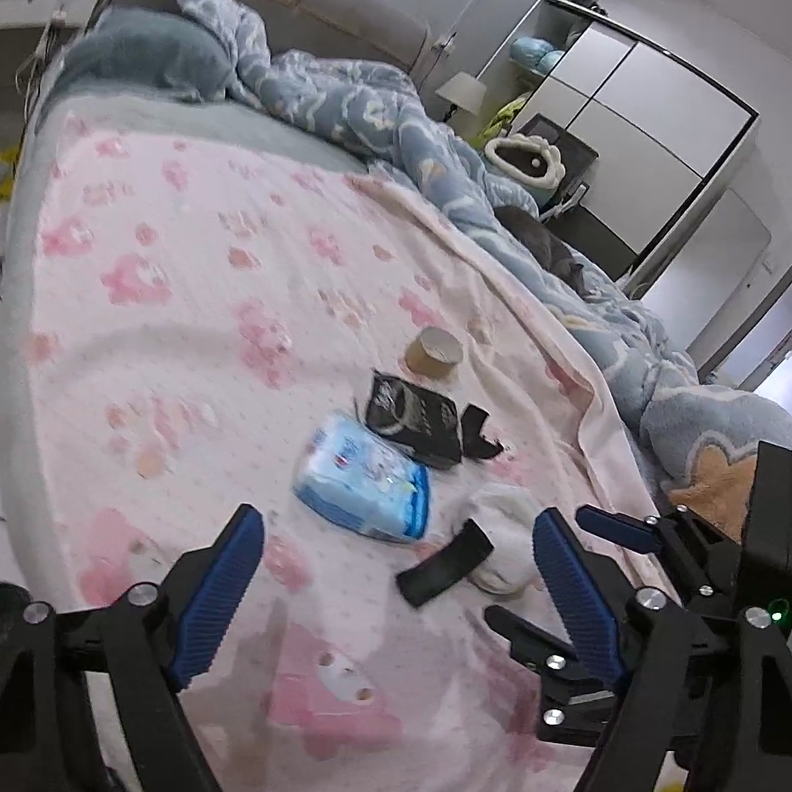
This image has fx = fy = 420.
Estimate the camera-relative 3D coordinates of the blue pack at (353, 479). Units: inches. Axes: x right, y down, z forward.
[-0.9, 1.6, 8.1]
